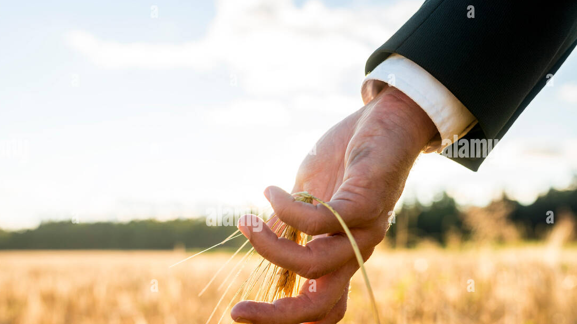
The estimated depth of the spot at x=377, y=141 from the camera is 42.0 centimetres.
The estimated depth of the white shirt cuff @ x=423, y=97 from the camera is 45.2 centimetres.
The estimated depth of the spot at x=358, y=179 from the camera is 39.9 centimetres.
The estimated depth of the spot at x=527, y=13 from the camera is 45.9 centimetres.
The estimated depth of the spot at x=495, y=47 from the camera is 45.8 centimetres.
